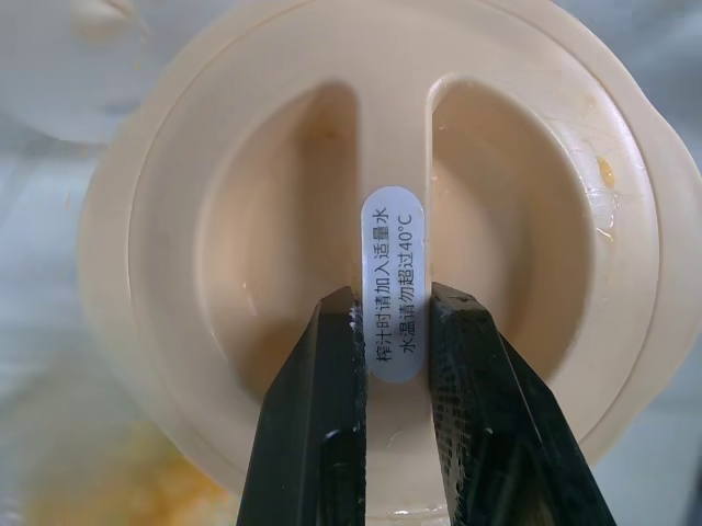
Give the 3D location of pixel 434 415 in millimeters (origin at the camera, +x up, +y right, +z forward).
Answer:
(-30, 18, 86)

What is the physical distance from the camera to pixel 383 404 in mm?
92

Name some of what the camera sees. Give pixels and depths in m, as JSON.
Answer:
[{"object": "lid", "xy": [221, 220], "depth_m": 0.105}]

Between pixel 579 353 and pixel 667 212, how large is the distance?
0.038 metres

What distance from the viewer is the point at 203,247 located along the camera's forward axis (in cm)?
10.2

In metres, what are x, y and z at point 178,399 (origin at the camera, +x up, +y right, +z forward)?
(-0.032, -0.039, 0.101)

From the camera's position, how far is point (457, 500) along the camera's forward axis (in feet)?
0.227

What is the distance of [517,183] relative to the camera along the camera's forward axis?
4.33 inches

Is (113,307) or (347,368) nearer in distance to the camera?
(347,368)

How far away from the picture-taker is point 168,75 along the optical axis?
0.327 feet

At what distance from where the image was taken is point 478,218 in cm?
11.6

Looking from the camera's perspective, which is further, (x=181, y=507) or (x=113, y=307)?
(x=181, y=507)

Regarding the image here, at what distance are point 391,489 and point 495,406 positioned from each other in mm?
45

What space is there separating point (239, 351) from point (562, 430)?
0.071 metres

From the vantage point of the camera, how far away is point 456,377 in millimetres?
71

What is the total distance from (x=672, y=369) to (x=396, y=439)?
6.7cm

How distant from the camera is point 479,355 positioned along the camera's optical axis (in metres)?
0.072
